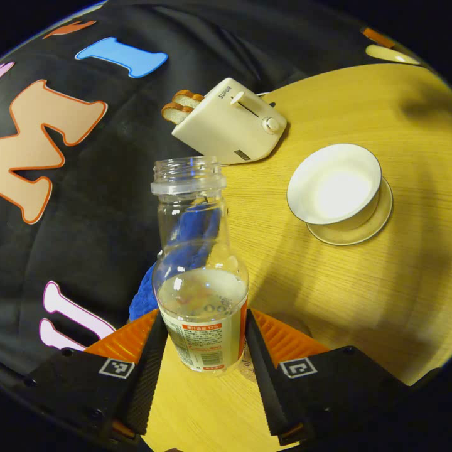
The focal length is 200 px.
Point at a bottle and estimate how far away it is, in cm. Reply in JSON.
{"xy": [199, 277], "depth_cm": 9.4}
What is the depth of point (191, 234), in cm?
9.1
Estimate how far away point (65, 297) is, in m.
0.39
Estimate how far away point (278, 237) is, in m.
0.23
